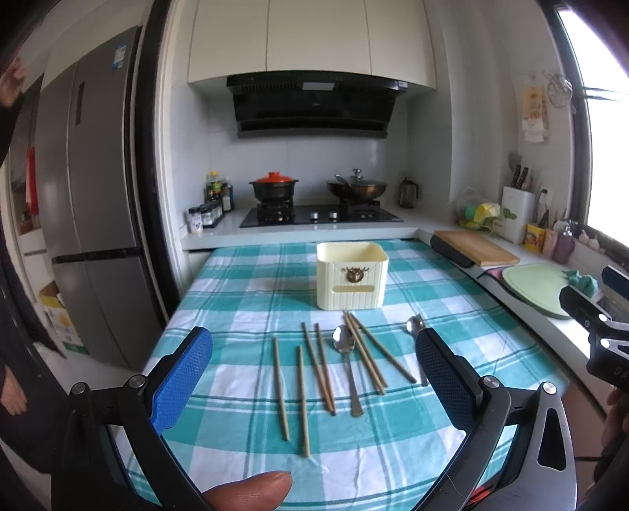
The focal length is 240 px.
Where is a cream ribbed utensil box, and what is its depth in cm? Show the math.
Position in the image: (350, 270)
Opposite edges: (316, 276), (386, 276)
Size in pixels = 386 − 316 = 70 px
Physical size ≈ 15.9 cm
Depth = focal length × physical size ÷ size in pixels = 240 × 15.9 ÷ 70 = 54.5 cm
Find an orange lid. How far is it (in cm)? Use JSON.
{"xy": [274, 176], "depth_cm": 114.3}
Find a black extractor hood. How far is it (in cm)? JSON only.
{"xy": [271, 102], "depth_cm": 108.0}
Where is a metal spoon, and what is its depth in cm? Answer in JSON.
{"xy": [344, 341], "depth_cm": 45.3}
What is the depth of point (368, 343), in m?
0.460
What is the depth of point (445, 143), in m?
1.006
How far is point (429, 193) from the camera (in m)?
1.252
